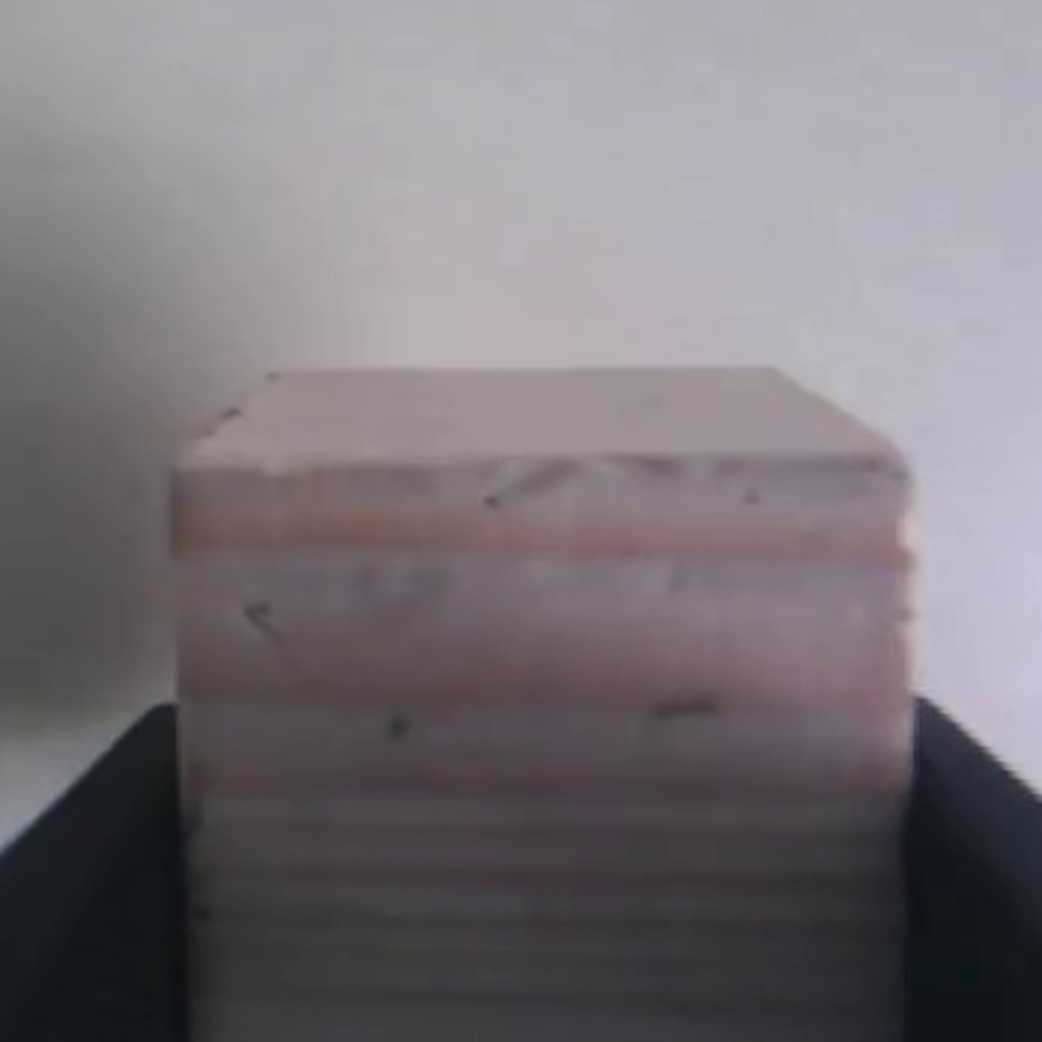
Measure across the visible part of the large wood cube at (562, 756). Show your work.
Actual size ~ 4.5 cm
Edge pixels: (186, 761), (908, 752)
Apparent size = sqrt((908 - 186)**2 + (761 - 752)**2) = 722 px
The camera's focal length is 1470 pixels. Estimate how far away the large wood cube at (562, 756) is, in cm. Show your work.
Depth = focal length * actual size / apparent size = 1470 * 4.5 / 722 = 9.2 cm
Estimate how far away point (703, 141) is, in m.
0.179
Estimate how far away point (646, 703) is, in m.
0.092
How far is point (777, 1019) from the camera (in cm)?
7.3
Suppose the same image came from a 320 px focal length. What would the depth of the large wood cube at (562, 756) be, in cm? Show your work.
Depth = focal length * actual size / apparent size = 320 * 4.5 / 722 = 2.0 cm
